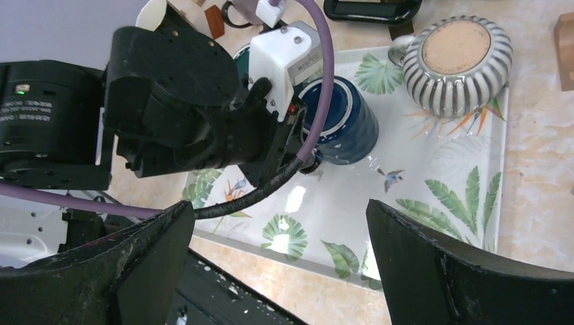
Suppose a robot must pull the leaf-printed tray at (429, 170), not push it, so it ends up further off-centre in the image. Which side of the leaf-printed tray at (429, 170) should the gripper hold, left or right?
=> Right
If the two vertical halves of the frame changed places, would the mug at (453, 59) be found to the right of the centre line?
=> No
